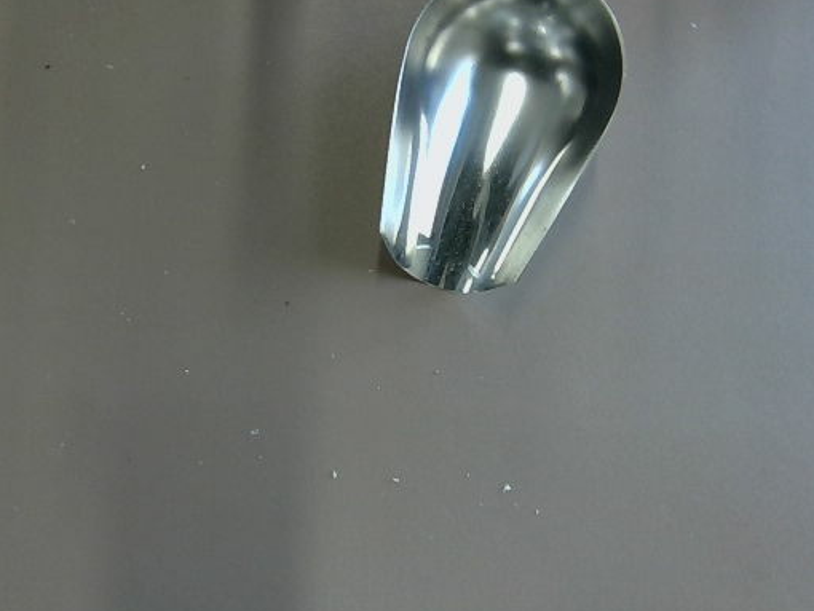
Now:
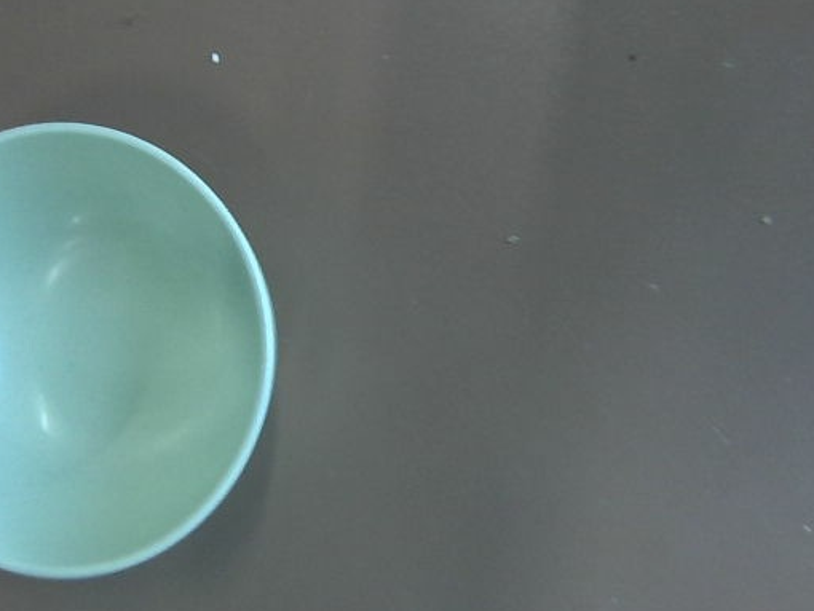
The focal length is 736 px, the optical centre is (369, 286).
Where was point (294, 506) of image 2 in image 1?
out of view
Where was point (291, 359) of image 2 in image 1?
out of view
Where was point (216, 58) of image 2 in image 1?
out of view
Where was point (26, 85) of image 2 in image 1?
out of view
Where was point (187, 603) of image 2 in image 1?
out of view
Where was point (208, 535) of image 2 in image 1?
out of view
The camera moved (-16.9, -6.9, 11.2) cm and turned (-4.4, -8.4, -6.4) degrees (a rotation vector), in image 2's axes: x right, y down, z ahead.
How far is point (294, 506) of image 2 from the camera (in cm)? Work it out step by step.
Match in image 1: out of view, so can't triangulate
Estimated depth ≈ 27.0 cm
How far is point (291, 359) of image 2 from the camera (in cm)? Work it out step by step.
Match in image 1: out of view, so can't triangulate
Estimated depth ≈ 27.2 cm
